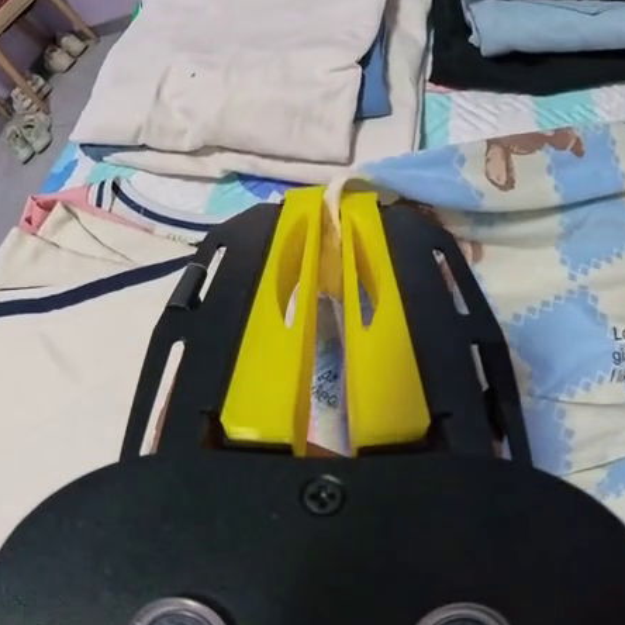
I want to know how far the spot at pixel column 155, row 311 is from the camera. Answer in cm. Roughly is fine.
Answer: Around 35 cm
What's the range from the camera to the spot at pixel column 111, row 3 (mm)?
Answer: Around 1786 mm
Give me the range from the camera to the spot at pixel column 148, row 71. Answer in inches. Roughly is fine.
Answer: Around 16 in
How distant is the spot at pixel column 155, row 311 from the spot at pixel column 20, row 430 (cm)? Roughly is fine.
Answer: Around 19 cm
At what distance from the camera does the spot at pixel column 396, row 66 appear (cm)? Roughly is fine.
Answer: Around 37 cm
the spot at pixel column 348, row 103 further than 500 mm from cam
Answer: No
